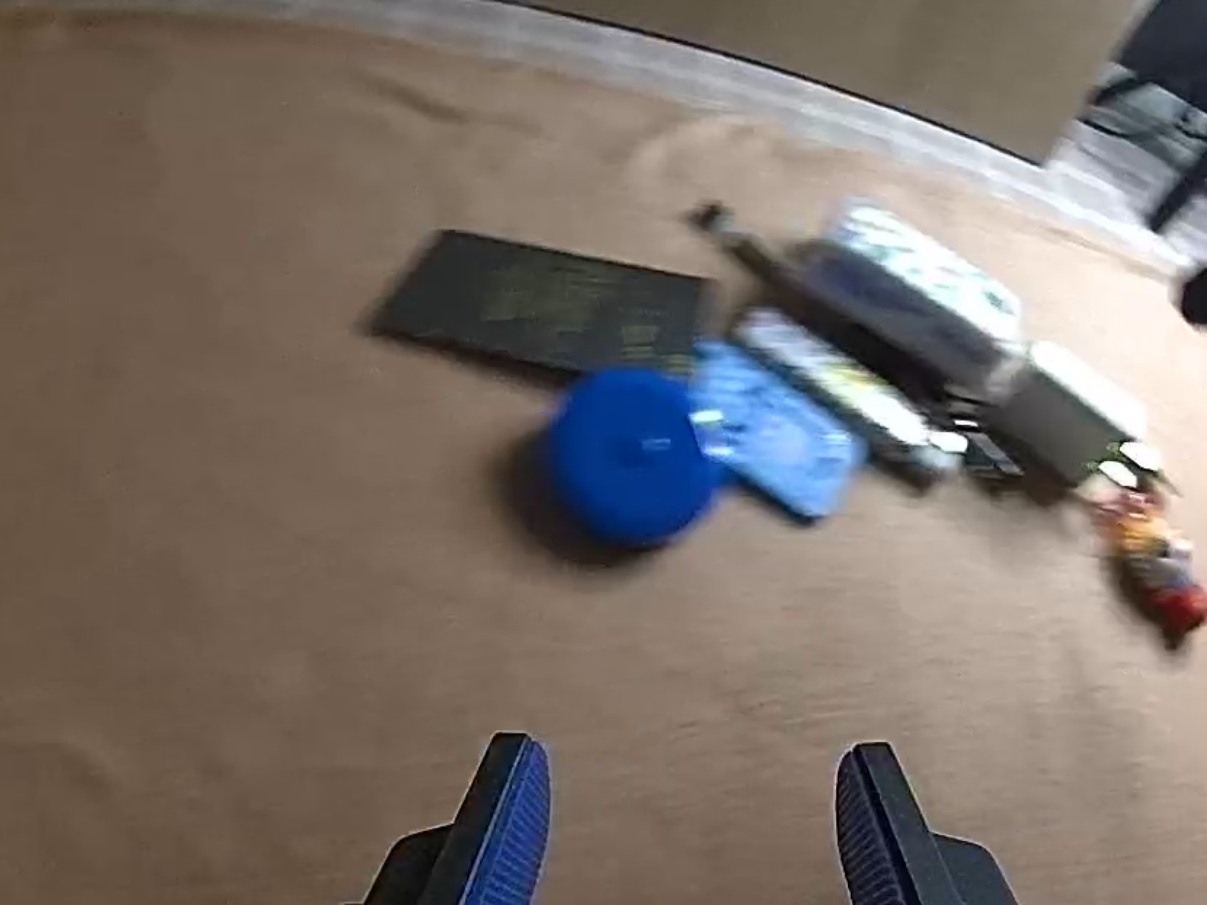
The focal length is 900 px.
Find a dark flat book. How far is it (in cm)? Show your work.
Pixel: (544, 304)
Endpoints: (395, 284), (693, 342)
Size in pixels = sqrt((693 - 395)^2 + (342 - 284)^2) = 304 px
Actual size ≈ 9.4 cm
Distance from the camera = focal length * actual size / size in pixels = 900 * 9.4 / 304 = 27.8 cm
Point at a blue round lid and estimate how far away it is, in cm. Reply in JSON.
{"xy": [624, 457], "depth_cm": 23.7}
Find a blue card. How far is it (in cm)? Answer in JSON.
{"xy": [777, 435], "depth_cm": 26.9}
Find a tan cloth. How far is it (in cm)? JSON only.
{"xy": [137, 552], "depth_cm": 19.5}
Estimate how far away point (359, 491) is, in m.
0.223
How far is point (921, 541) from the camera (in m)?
0.274
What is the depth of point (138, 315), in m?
0.224
